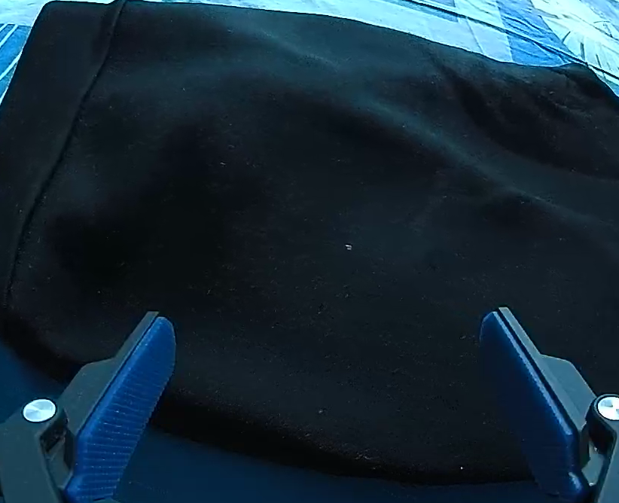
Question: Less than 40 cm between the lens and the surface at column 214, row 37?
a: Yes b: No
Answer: a

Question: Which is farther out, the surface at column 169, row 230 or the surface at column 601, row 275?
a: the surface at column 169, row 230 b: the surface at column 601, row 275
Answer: b

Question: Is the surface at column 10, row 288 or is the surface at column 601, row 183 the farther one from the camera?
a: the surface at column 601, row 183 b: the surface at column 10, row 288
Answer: a

